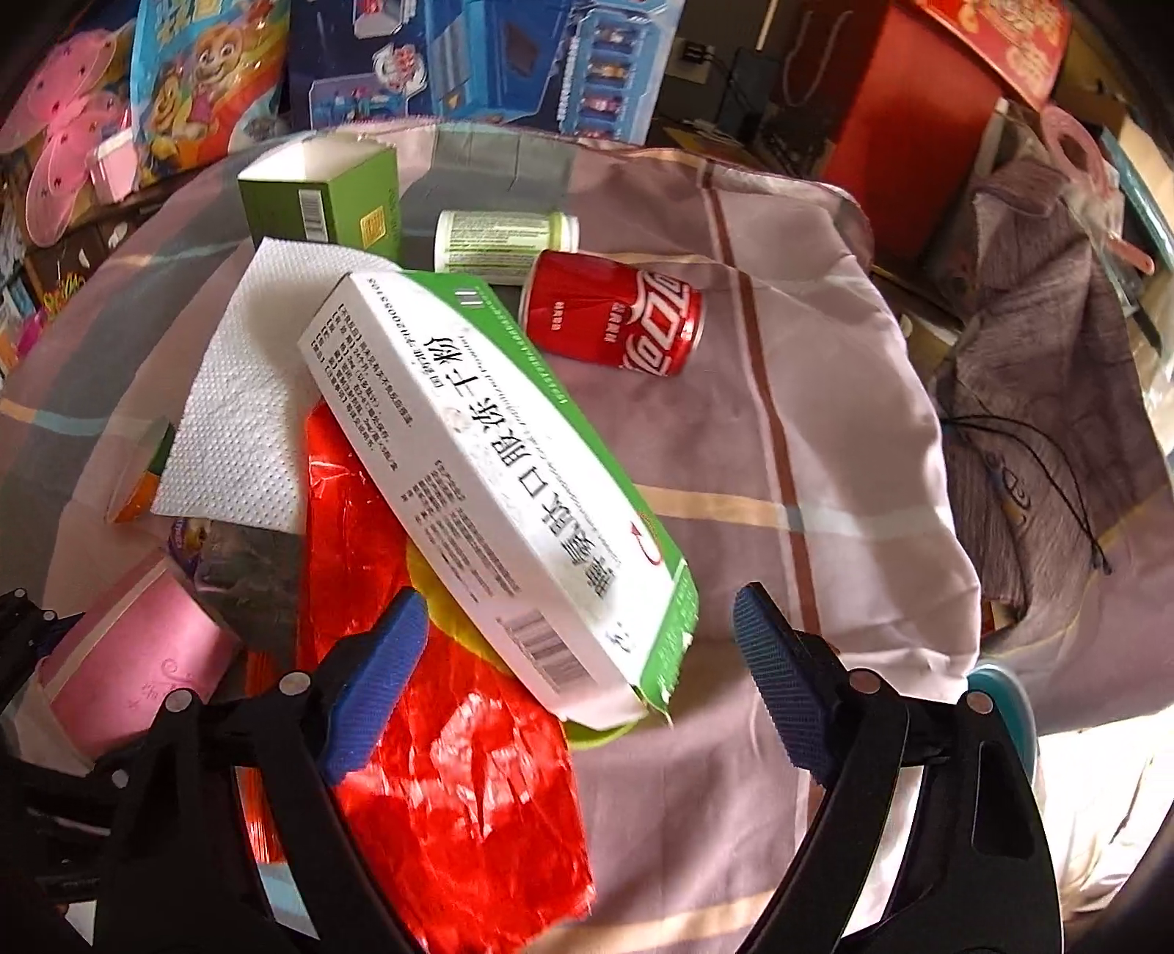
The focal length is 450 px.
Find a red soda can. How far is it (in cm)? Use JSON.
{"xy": [617, 316], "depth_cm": 22.3}
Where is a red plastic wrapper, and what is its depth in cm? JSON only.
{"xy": [456, 778], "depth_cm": 10.2}
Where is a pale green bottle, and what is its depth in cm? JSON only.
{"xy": [503, 239], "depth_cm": 24.5}
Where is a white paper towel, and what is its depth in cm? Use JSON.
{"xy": [243, 412], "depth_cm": 12.2}
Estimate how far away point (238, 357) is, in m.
0.130
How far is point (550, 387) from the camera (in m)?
0.160
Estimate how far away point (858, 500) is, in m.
0.230
